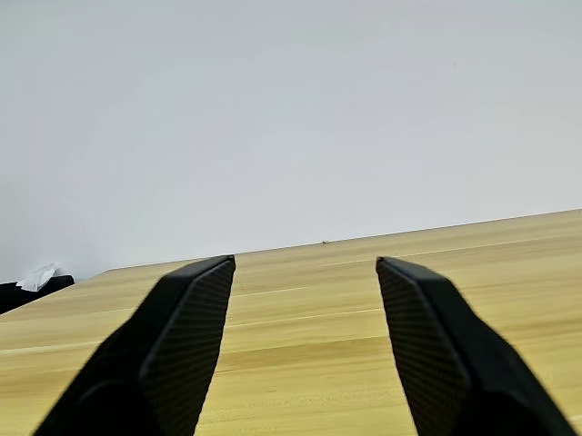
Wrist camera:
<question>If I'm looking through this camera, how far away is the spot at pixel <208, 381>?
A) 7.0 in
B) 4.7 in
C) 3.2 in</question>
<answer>C</answer>
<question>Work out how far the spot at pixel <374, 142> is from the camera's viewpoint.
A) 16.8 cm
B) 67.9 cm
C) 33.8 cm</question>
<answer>B</answer>
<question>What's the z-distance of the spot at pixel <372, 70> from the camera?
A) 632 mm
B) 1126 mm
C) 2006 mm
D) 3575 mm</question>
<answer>A</answer>
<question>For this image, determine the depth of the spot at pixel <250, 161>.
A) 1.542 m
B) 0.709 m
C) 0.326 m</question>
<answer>B</answer>
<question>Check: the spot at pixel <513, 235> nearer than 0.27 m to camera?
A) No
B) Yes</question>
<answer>A</answer>
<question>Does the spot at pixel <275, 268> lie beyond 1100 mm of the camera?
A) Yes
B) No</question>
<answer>B</answer>
